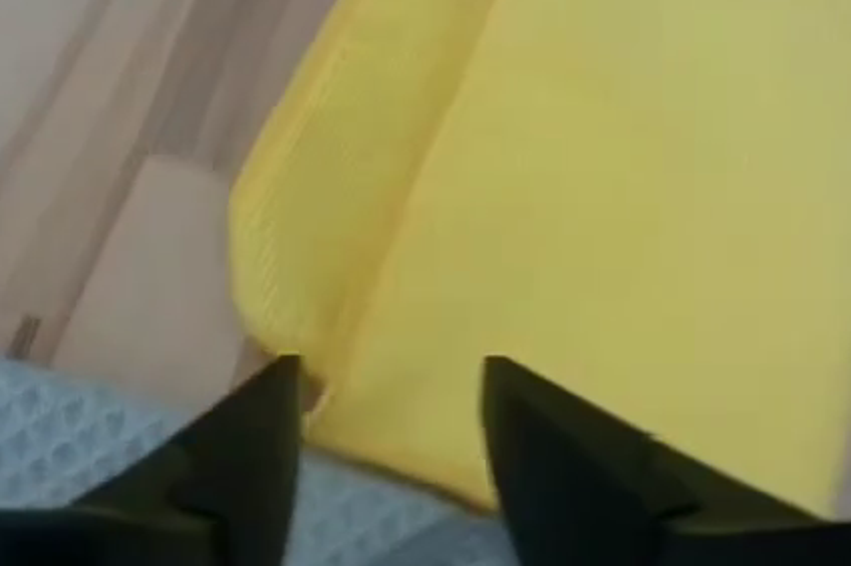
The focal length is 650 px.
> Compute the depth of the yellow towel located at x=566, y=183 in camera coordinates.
about 175 mm
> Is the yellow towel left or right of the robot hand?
right
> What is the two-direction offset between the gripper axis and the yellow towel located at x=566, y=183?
right by 49 mm and up by 20 mm
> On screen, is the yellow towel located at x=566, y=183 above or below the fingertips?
above
